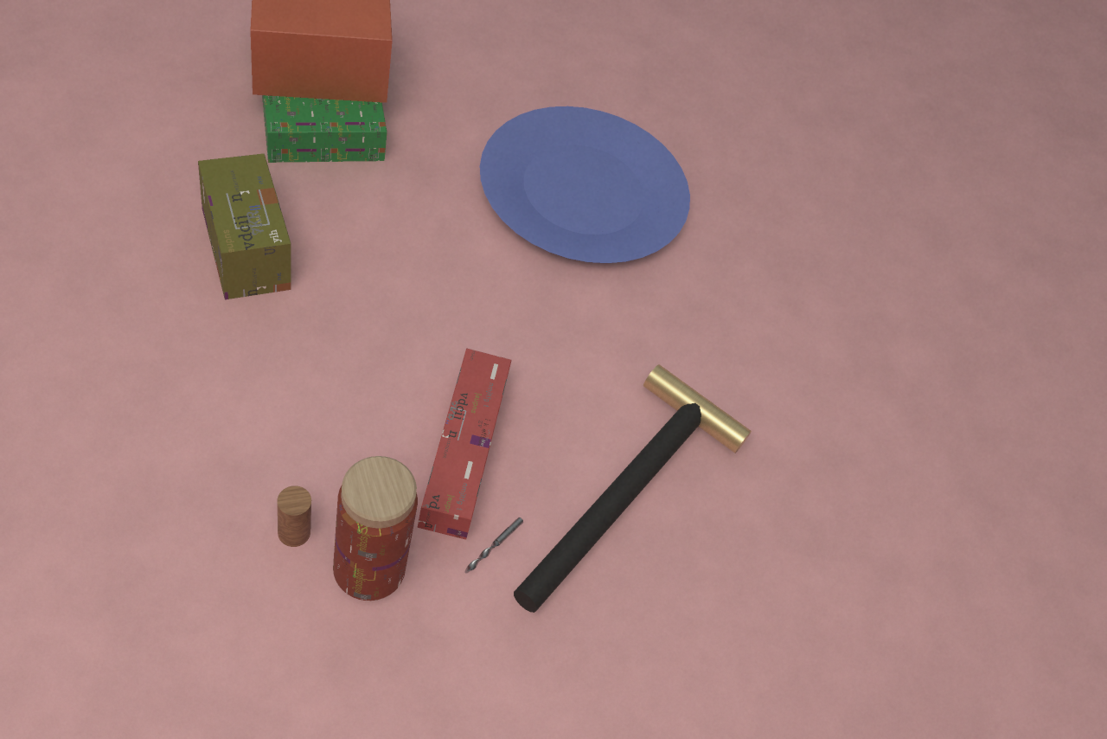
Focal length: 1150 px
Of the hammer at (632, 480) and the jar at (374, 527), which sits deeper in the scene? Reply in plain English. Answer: It would be the hammer.
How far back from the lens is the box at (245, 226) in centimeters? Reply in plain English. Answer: The camera is 107.2 centimetres from the box at (245, 226).
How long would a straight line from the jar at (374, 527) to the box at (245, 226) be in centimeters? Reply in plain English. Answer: Best guess: 36.7 centimetres.
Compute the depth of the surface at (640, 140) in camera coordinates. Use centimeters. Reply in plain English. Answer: Approximately 132.3 centimetres.
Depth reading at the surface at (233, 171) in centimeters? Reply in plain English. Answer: Its depth is about 110.8 centimetres.
